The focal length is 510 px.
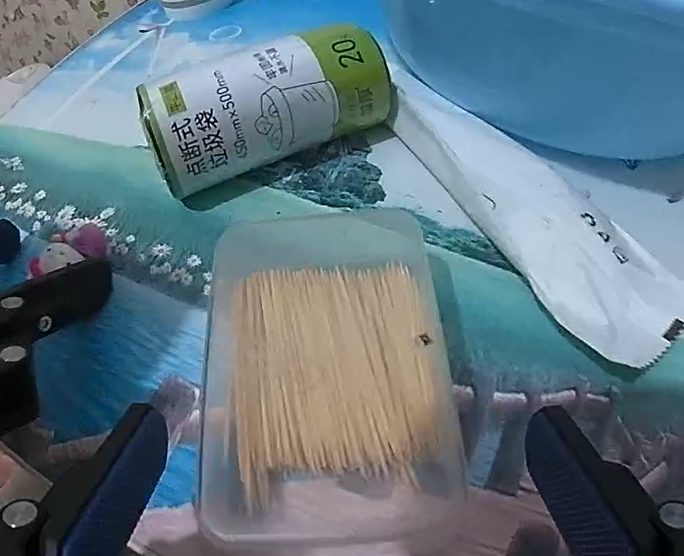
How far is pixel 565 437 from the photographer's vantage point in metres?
0.09

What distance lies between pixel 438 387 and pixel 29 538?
10.6 centimetres

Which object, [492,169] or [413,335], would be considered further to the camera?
[492,169]

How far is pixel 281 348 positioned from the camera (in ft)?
0.47

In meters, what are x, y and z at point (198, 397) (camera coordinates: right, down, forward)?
(-0.044, 0.037, 0.147)

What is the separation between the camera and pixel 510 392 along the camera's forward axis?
141 millimetres

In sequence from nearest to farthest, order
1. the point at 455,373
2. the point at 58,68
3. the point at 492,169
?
1. the point at 455,373
2. the point at 492,169
3. the point at 58,68

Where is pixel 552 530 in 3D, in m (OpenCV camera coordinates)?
(0.056, 0.068, 0.116)

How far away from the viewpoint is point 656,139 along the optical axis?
0.17m

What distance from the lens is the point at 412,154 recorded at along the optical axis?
20.4 centimetres

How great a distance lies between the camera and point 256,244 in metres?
0.17

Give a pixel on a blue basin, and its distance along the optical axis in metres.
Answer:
(551, 72), 0.153 metres

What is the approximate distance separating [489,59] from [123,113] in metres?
0.19

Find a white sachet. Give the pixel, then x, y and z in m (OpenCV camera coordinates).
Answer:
(551, 239), at (0.067, -0.012, 0.152)

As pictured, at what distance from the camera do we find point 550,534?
0.378 feet

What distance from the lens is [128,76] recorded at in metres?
0.27

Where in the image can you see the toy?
(69, 243)

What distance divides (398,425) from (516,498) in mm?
39

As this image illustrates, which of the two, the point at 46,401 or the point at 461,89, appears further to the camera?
the point at 461,89

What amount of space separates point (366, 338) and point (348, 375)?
1.2cm
